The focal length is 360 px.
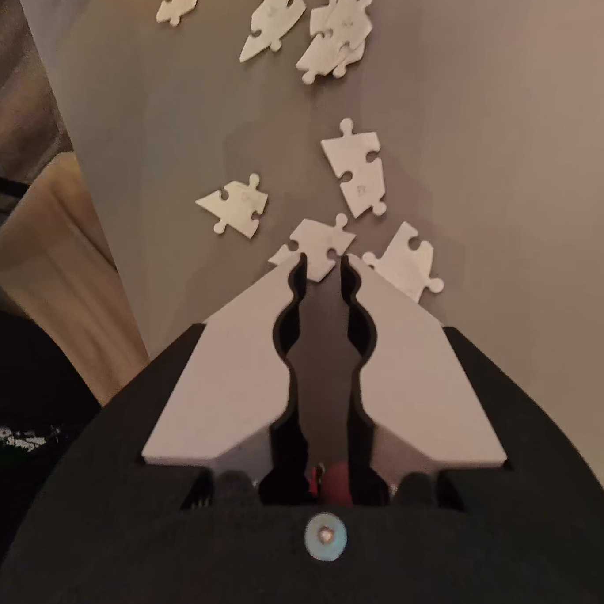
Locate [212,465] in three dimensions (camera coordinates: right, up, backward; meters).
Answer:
(-0.015, -0.029, -0.065)

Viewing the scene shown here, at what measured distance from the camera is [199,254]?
199mm

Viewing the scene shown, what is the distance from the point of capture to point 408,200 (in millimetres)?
147

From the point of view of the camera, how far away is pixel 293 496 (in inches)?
6.46

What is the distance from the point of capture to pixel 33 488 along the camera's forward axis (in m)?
0.188

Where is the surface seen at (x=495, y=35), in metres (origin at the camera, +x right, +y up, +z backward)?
(0.077, 0.105, -0.132)

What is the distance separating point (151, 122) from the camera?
22.1cm

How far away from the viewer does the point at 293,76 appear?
175 millimetres

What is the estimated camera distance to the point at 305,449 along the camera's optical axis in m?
0.164

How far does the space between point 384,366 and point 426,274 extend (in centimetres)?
7.2

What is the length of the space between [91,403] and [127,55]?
22.7 centimetres

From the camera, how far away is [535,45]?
4.93 inches

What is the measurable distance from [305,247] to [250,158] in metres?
0.059

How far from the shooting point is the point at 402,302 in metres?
0.103

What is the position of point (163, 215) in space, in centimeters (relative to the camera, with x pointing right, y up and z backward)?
(-8.0, 5.1, -21.3)
